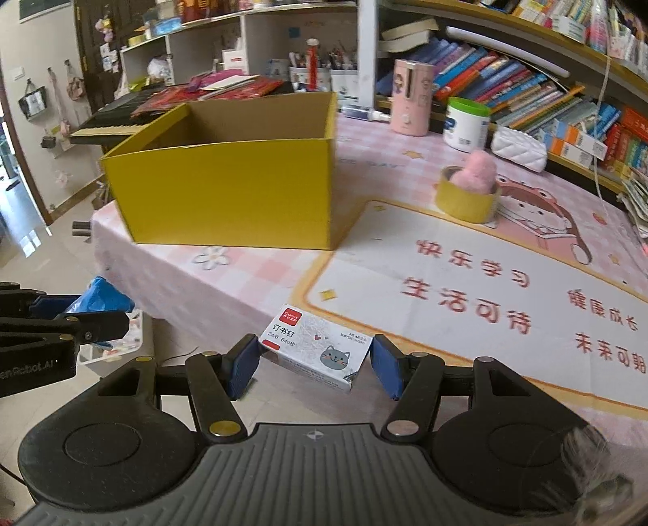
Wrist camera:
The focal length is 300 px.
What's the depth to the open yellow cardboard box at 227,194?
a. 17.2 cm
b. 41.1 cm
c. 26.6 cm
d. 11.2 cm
c

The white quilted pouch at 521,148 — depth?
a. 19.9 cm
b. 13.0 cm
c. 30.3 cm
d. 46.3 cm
d

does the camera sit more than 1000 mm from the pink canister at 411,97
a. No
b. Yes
a

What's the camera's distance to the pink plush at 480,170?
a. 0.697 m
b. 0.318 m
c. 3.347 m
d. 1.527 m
b

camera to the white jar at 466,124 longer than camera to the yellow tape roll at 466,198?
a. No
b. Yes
b

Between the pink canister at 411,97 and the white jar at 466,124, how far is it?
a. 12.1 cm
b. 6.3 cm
a

